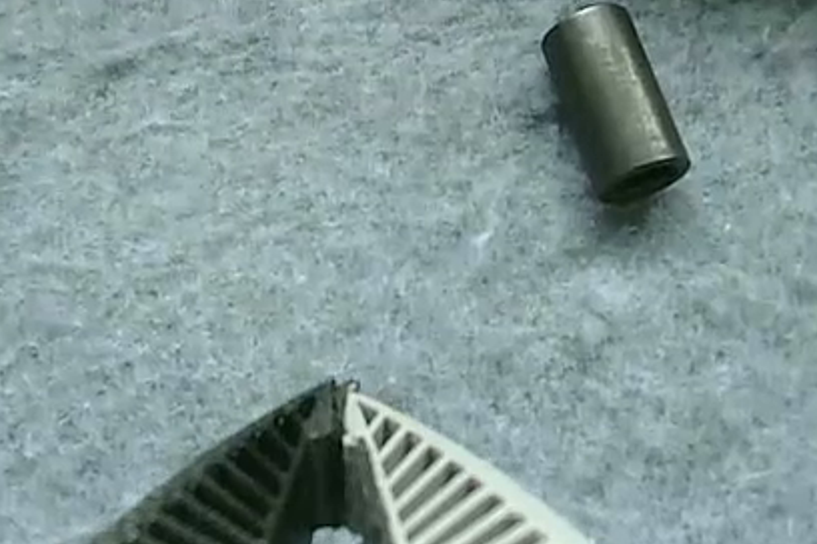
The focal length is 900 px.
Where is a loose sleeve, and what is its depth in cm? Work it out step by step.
Location: (619, 103)
Opposite edges: (574, 12), (650, 195)
Size in pixels = √((650 − 574)² + (195 − 12)²) = 198 px
Physical size ≈ 3.7 cm
Distance from the camera = focal length × physical size / size in pixels = 900 × 3.7 / 198 = 16.8 cm
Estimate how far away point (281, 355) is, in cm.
17.5
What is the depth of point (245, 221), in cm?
18.4
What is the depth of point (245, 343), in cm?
17.6
